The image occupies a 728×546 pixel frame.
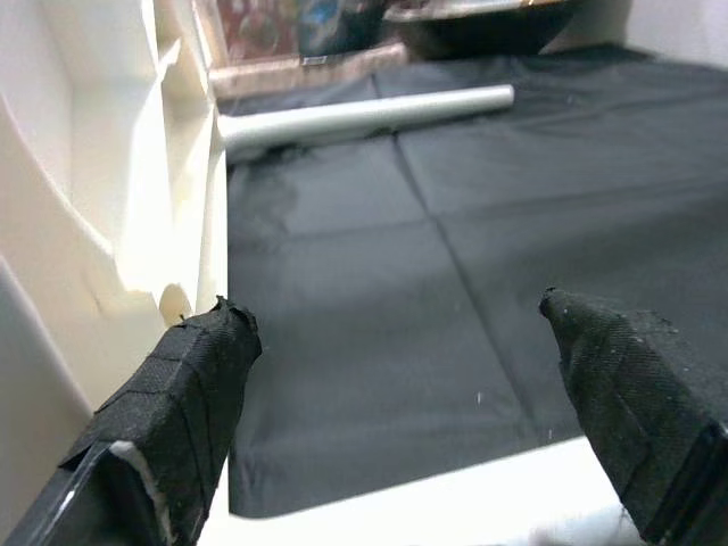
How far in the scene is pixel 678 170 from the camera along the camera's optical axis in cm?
38.4

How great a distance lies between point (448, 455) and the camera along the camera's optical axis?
19.3cm

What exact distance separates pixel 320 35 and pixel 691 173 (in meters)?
0.907

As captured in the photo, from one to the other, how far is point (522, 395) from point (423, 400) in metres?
0.046

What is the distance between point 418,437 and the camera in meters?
0.201

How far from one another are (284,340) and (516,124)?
1.292ft

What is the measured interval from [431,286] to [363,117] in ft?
1.054

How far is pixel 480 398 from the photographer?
21.5 centimetres

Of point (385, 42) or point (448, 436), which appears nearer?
point (448, 436)

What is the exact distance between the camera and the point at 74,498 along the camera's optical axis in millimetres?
57

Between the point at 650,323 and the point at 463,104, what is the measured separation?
0.535 metres

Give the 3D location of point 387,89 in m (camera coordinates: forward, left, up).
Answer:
(0.714, -0.031, 0.287)

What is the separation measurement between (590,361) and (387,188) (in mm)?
354

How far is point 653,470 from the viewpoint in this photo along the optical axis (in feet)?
0.226

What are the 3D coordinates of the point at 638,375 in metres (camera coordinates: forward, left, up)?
(0.072, -0.043, -0.016)

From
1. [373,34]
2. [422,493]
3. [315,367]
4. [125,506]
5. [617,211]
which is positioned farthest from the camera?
[373,34]

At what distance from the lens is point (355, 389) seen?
0.229m

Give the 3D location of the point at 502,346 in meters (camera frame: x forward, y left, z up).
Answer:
(0.241, -0.071, -0.039)

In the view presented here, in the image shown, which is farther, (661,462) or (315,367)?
(315,367)

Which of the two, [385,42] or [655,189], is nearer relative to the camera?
[655,189]

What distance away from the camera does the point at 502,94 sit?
0.570 meters

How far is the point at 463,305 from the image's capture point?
10.77 inches

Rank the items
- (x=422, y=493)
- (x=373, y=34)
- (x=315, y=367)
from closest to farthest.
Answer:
1. (x=422, y=493)
2. (x=315, y=367)
3. (x=373, y=34)
